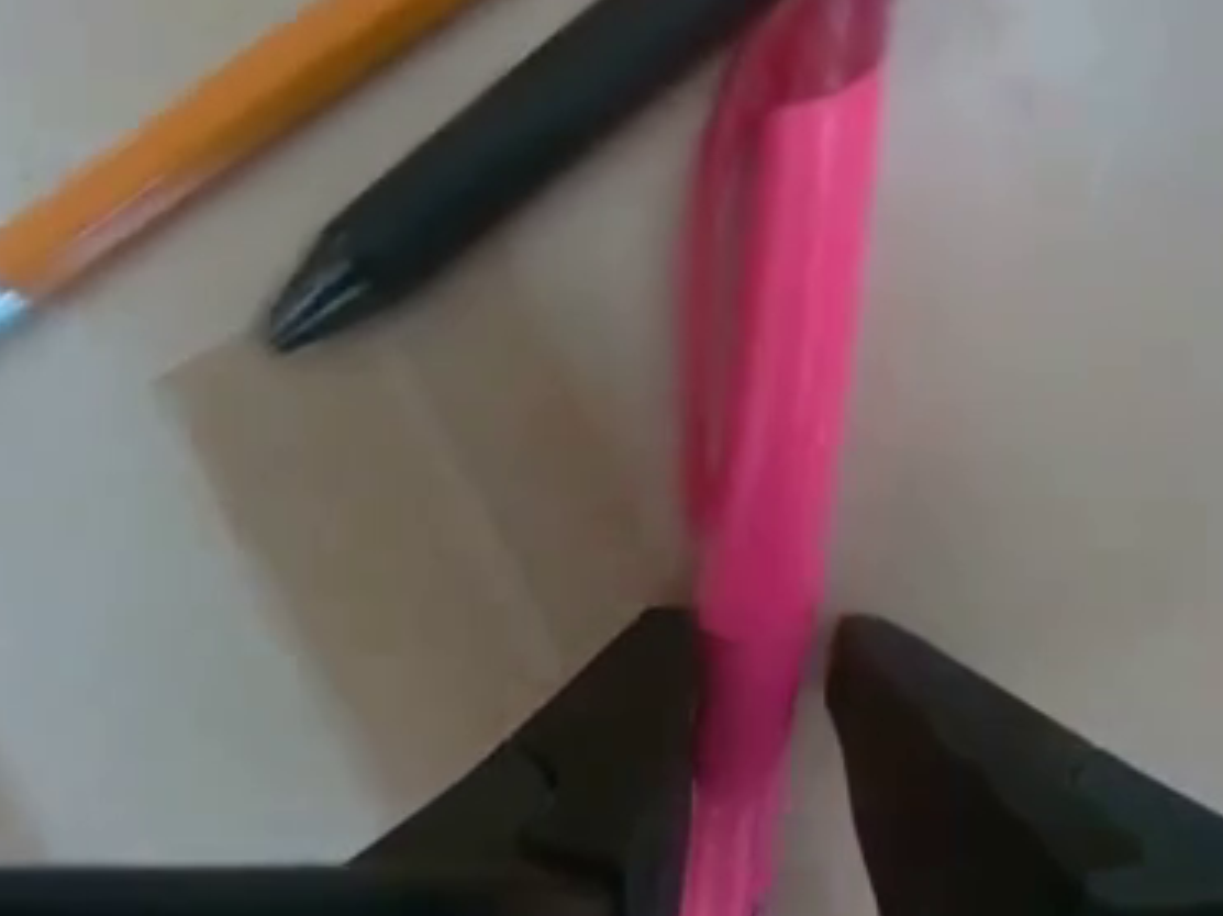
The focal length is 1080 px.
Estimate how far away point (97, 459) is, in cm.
9.5
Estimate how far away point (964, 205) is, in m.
0.096
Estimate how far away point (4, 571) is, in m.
0.095
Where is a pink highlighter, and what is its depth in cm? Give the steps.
Pixel: (786, 166)
Edge pixels: (685, 490), (829, 508)
Apparent span = sqrt((829 - 685)^2 + (508 - 490)^2) = 145 px
True span: about 1.3 cm
Distance from the camera = focal length * true span / apparent span = 1080 * 1.3 / 145 = 9.7 cm
